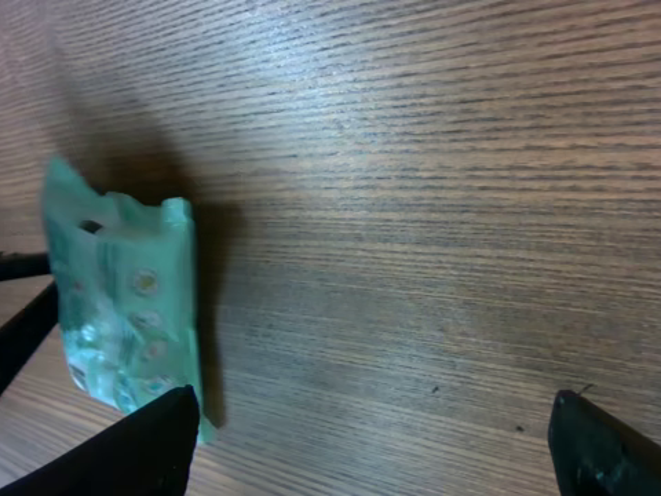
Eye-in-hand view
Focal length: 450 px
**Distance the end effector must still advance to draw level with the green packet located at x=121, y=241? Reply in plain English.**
The approach depth from the fingertips to the green packet located at x=121, y=241 is about 8.1 cm.

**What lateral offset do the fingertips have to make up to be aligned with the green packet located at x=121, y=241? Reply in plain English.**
Compared with the fingertips, the green packet located at x=121, y=241 sits off to the side by 9.5 cm to the left.

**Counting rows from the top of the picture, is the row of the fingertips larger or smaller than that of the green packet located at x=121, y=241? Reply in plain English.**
The row number is larger for the fingertips.

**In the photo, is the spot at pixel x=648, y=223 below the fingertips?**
No.

